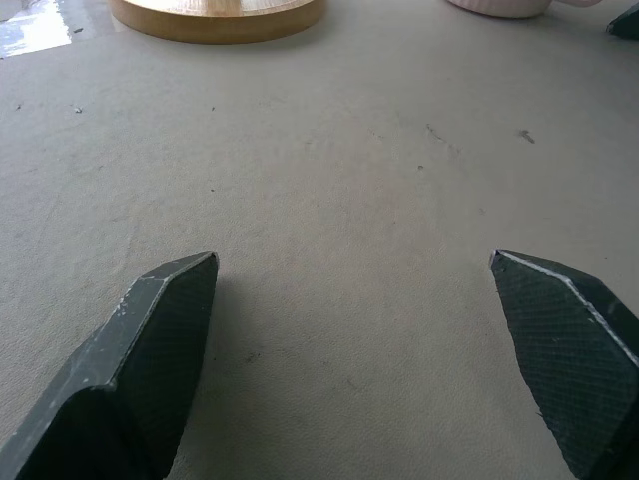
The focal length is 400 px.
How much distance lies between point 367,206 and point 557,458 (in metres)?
0.081

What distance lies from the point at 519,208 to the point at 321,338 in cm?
8.4

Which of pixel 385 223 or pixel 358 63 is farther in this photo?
pixel 358 63

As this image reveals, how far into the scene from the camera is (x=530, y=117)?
17.4 cm

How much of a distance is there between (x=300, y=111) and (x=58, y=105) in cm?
9.5

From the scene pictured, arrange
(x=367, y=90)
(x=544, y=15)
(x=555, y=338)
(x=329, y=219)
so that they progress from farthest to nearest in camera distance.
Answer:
(x=544, y=15) → (x=367, y=90) → (x=329, y=219) → (x=555, y=338)

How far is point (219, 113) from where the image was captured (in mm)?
156

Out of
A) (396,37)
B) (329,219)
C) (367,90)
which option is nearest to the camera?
(329,219)

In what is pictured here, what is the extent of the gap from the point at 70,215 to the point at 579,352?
0.131m

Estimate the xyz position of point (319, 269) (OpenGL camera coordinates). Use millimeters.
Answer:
(0, -8, -109)

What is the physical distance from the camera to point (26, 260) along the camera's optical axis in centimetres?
10.3

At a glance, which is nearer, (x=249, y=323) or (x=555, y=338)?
(x=555, y=338)

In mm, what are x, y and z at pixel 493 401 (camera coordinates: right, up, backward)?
(40, -36, -89)

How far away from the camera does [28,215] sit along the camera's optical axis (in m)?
0.113

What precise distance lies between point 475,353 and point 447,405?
1.6 centimetres

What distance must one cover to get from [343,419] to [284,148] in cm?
9.5

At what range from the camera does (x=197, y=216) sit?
0.118 meters

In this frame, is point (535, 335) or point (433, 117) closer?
point (535, 335)

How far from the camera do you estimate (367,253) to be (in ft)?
0.374

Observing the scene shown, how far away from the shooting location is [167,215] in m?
0.118

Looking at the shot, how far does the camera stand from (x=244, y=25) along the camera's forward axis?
0.644 ft

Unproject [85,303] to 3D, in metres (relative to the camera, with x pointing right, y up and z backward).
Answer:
(-0.058, -0.015, -0.096)

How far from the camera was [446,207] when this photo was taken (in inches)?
5.14
